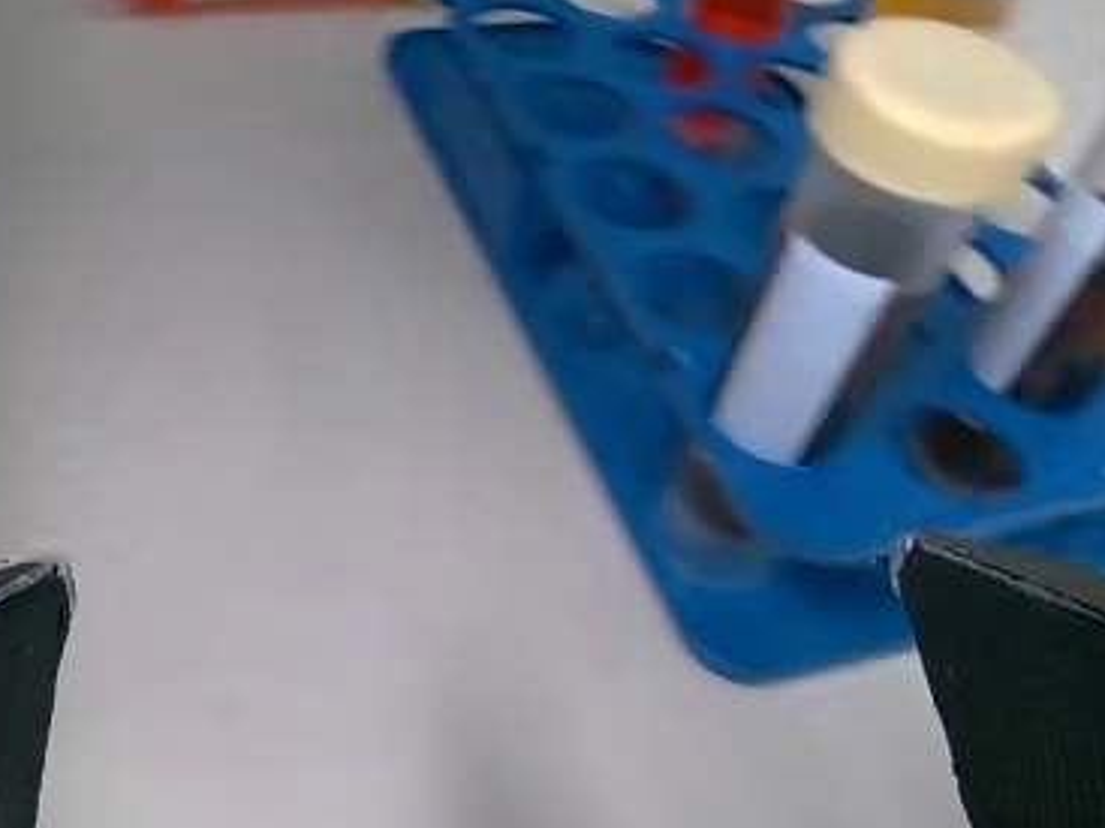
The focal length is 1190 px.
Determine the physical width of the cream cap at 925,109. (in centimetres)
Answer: Approximately 3.2 cm
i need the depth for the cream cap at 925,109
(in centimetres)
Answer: Approximately 17.0 cm
